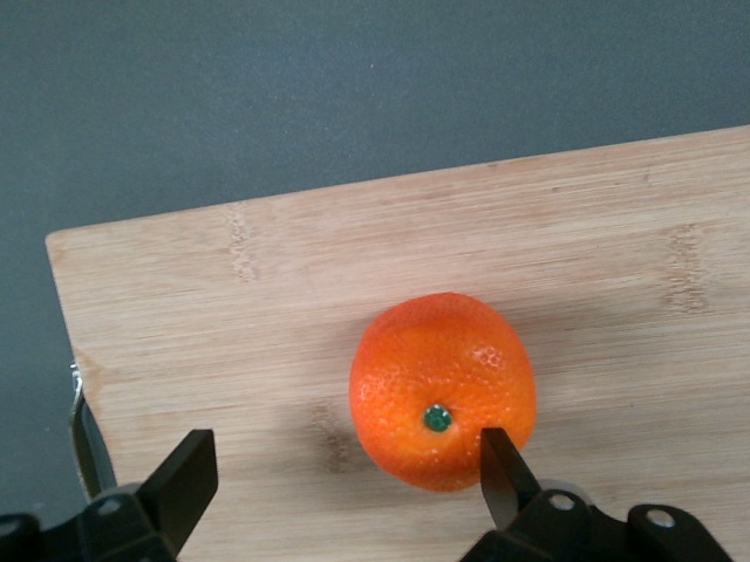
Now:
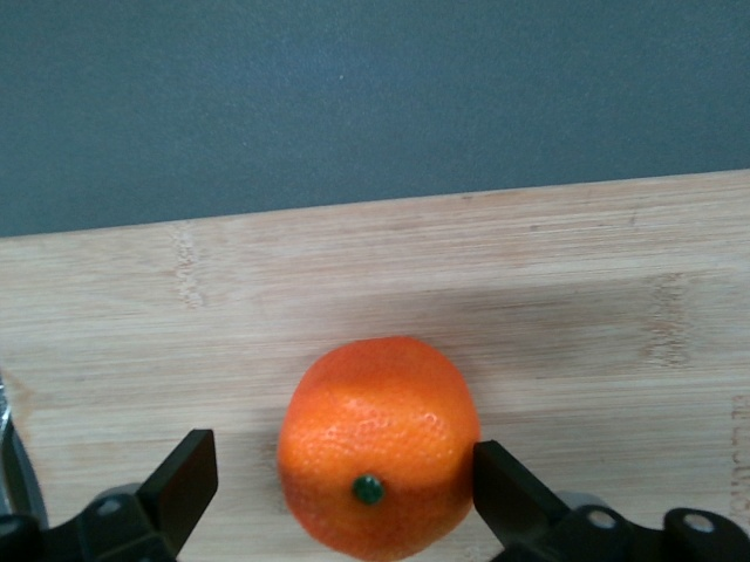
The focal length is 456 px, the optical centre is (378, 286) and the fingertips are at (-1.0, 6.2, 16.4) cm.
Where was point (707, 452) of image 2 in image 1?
[731, 392]
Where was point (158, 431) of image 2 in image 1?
[217, 399]
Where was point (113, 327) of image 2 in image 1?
[173, 303]
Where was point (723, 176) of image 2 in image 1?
[728, 132]
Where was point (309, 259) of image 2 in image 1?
[352, 230]
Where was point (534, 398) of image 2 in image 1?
[565, 349]
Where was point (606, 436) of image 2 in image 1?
[634, 382]
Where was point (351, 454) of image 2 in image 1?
[421, 385]
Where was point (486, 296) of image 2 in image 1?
[515, 255]
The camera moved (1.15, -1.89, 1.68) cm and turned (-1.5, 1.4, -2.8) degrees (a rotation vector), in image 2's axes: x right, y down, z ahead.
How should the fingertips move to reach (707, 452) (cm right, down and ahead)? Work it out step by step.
Same point in image 1: (731, 392)
Lens distortion: small
Corrected for the turn = (731, 392) rotated by (1.5, -1.4, 2.8) degrees = (706, 394)
Parallax in y = 394 - 452 = -58 px
Pixels from centre = 394 - 286 = 108 px
Depth = (focal length × move down - pixels from centre × move ahead) / parallax = (456 × (-1.89) - 108 × 1.68) / (-58) = (-861.84 - 181.44) / (-58) = -1043.28 / (-58) = 18.0 cm
Right of the camera ≈ 13.2 cm
Down from the camera ≈ 6.6 cm
Offset = (right, down, depth) - fingertips = (13.2, 6.6, 18.0) - (-1.0, 6.2, 16.4) = (14.2, 0.4, 1.6) cm
If I closed now, would that point be between the fingertips? no
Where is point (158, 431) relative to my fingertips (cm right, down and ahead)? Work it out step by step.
Same point in image 1: (217, 399)
Lens distortion: small
Corrected for the turn = (217, 399) rotated by (1.5, -1.4, 2.8) degrees = (200, 379)
Parallax in y = 379 - 431 = -52 px
Pixels from centre = 379 - 286 = 93 px
Depth = (focal length × move down - pixels from centre × move ahead) / parallax = (456 × (-1.89) - 93 × 1.68) / (-52) = (-861.84 - 156.24) / (-52) = -1018.08 / (-52) = 19.6 cm
Right of the camera = (x - centre x) × depth / focal length = (158 - 378) × 19.6 / 456 = -9.5 cm
Down from the camera = (y - centre y) × depth / focal length = (431 - 286) × 19.6 / 456 = 6.2 cm
Offset = (right, down, depth) - fingertips = (-9.5, 6.2, 19.6) - (-1.0, 6.2, 16.4) = (-8.5, 0.0, 3.2) cm
If I closed now, would that point be between the fingertips? no
